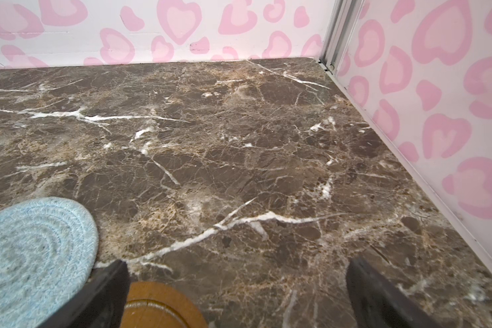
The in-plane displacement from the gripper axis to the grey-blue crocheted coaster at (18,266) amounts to 16 cm to the left and 6 cm down.
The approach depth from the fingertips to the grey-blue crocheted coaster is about 5 cm.
